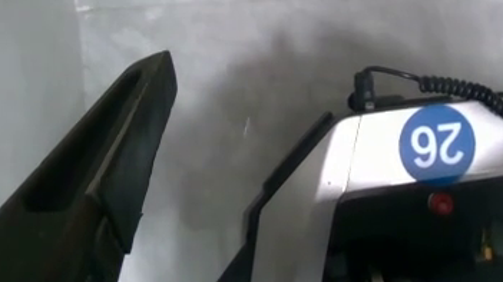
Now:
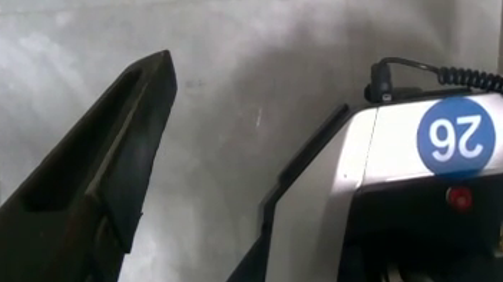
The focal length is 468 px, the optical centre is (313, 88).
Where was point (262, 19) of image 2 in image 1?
[341, 15]
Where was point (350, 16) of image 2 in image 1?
[420, 13]
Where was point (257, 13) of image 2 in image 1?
[336, 10]
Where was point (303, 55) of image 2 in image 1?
[379, 49]
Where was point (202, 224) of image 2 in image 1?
hidden
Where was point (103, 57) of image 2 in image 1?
[190, 53]
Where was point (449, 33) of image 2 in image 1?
out of view
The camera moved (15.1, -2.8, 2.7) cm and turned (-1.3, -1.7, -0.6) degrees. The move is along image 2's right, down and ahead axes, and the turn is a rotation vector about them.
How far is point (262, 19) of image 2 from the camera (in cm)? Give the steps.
Match in image 1: (341, 15)
Lens distortion: small
With the camera's turn undone = (341, 15) rotated by (1.3, 1.7, 0.6) degrees = (356, 4)
Parallax in x = 356 - 262 = 94 px
Pixels from centre = 356 - 313 = 43 px
Depth = (focal length × move right - pixels from centre × move ahead) / parallax = (468 × 15.1 - 43 × 2.7) / 94 = (7066.8 - 116.1) / 94 = 6950.7 / 94 = 73.9 cm
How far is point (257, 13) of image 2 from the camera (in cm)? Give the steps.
Match in image 1: (336, 10)
Lens distortion: small
With the camera's turn undone = (336, 10) rotated by (1.3, 1.7, 0.6) degrees = (351, -1)
Parallax in x = 351 - 257 = 94 px
Pixels from centre = 351 - 313 = 38 px
Depth = (focal length × move right - pixels from centre × move ahead) / parallax = (468 × 15.1 - 38 × 2.7) / 94 = (7066.8 - 102.6) / 94 = 6964.2 / 94 = 74.1 cm
